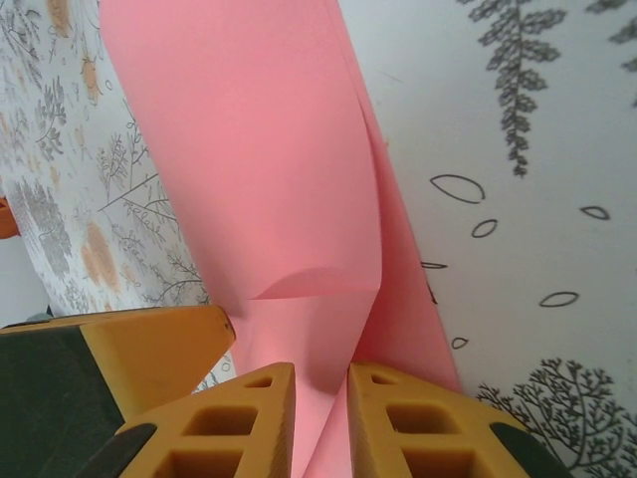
The surface at column 365, row 121 sits 3.0 inches from the camera.
Of the two, the surface at column 391, row 236 and the leaf-printed counter near column 537, row 199, the one nearest the camera is the leaf-printed counter near column 537, row 199.
The range from the camera to the surface at column 494, row 141 is 2.4 inches.
Relative to the camera, the surface at column 520, row 353 sits at a depth of 2.7 inches.
The surface at column 130, row 115 is at a depth of 6.0 inches.
Relative to the camera, the surface at column 27, row 363 sits at a depth of 3.8 inches.
The depth of the surface at column 578, row 361 is 2.4 inches.
Measured point to point, the leaf-printed counter near column 537, row 199 and the surface at column 578, row 361 are 1.1 inches apart.
